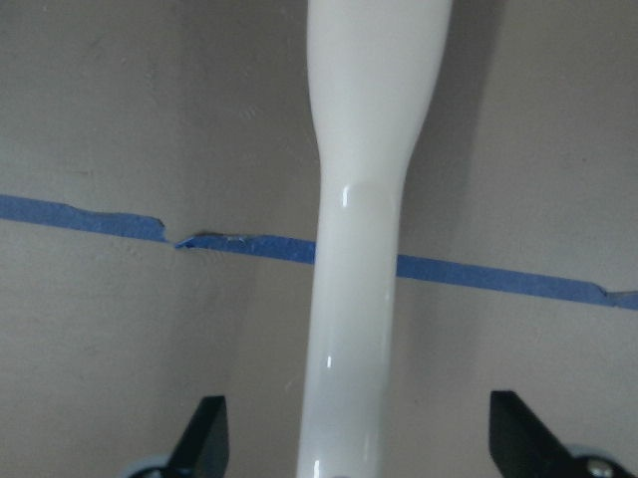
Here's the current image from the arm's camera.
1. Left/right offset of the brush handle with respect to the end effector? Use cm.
right by 0.3 cm
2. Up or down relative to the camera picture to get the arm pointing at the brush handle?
up
